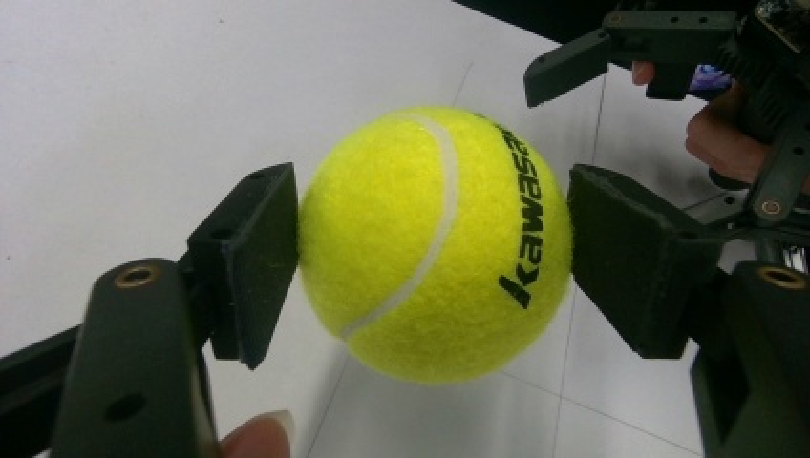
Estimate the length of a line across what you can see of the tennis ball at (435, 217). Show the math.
Real size ~ 5.4 cm
Edge pixels: (435, 107), (435, 382)
Size in pixels = 382 - 107 = 275 px
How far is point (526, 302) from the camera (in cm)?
7.3
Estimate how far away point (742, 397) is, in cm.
6.0
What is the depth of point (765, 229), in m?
0.143
